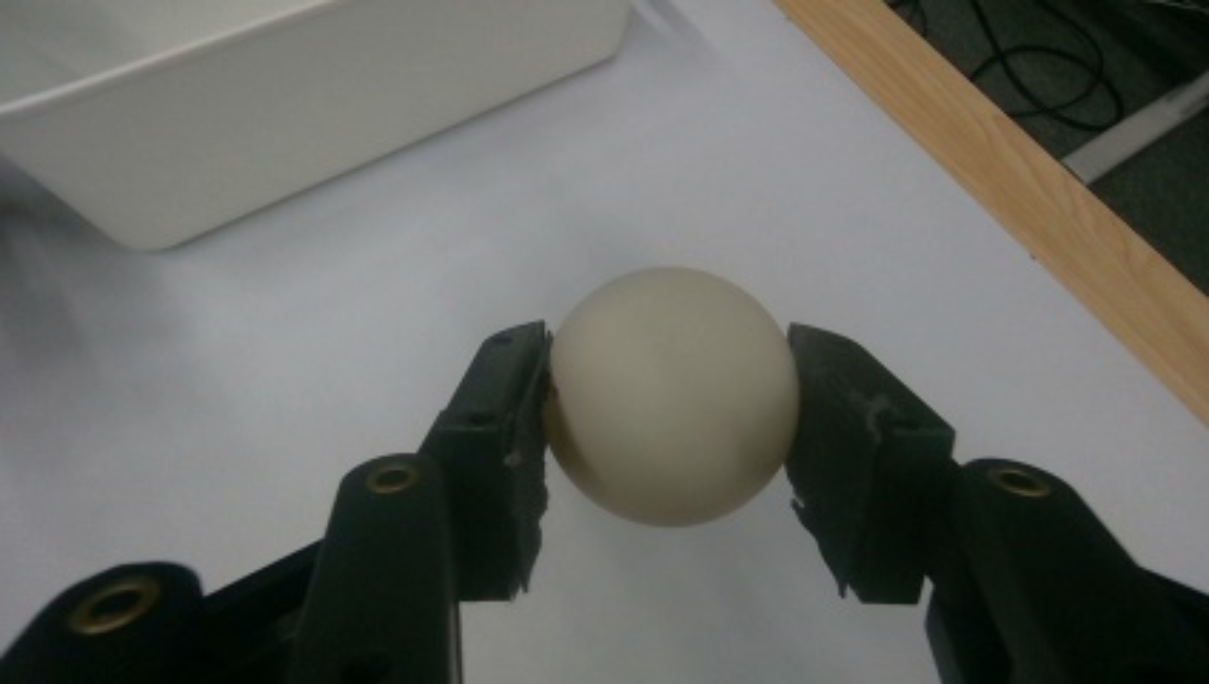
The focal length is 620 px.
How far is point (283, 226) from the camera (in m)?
0.282
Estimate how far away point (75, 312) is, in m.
0.255
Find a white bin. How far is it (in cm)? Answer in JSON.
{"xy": [286, 86], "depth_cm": 23.0}
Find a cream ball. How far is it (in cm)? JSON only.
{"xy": [671, 394], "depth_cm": 8.8}
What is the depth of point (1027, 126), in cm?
127.3
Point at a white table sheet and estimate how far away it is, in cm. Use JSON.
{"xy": [286, 354], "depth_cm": 25.9}
